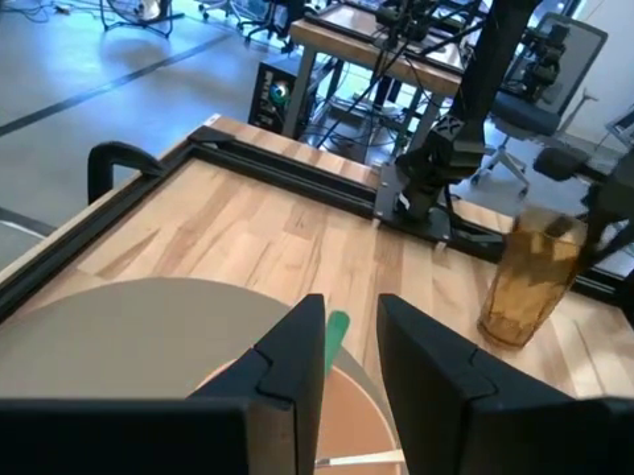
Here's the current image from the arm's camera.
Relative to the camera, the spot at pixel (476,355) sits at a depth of 7.2cm.
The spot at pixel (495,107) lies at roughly 297.0cm from the camera.
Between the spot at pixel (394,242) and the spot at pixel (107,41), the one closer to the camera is the spot at pixel (394,242).
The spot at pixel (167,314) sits 42.2cm from the camera.
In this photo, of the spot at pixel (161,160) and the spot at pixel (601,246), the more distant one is the spot at pixel (161,160).
